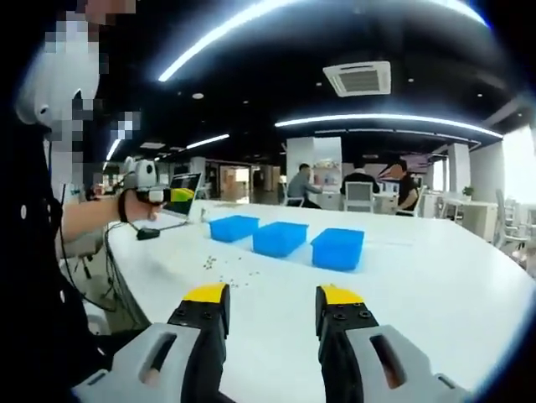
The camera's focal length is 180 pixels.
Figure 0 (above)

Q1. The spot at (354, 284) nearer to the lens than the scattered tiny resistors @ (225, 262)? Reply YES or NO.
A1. YES

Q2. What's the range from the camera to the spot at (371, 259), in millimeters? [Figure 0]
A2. Around 397 millimetres.

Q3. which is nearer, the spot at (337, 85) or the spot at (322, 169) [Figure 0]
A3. The spot at (337, 85) is the nearer one.

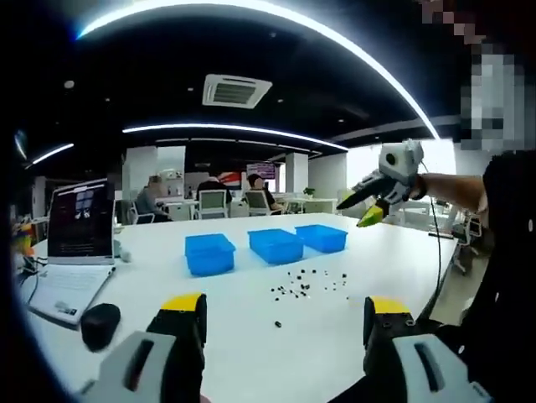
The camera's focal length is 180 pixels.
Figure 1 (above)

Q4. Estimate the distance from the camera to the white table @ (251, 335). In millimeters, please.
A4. About 192 millimetres from the camera.

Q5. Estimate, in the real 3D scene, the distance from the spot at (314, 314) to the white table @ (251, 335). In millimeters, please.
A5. ~103 millimetres

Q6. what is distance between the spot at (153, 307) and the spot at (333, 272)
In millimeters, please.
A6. roughly 386 millimetres

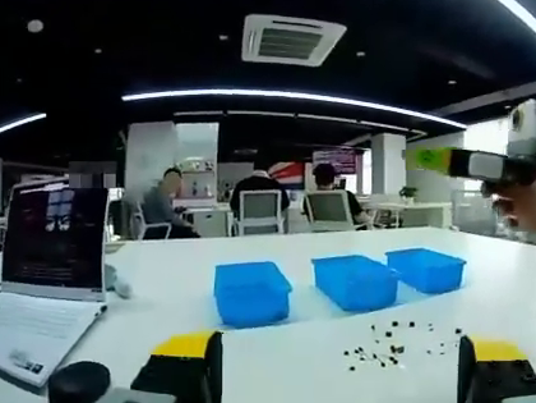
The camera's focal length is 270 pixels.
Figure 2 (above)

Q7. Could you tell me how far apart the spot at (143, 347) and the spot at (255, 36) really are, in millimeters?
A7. Around 2632 millimetres.

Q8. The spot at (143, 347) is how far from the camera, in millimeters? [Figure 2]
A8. Depth: 302 millimetres.

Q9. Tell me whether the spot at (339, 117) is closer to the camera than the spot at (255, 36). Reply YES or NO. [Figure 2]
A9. NO

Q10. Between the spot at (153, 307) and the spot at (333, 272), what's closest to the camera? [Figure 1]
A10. The spot at (153, 307), it seems.

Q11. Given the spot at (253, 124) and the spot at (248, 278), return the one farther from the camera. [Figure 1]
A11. The spot at (253, 124) sits farther back.

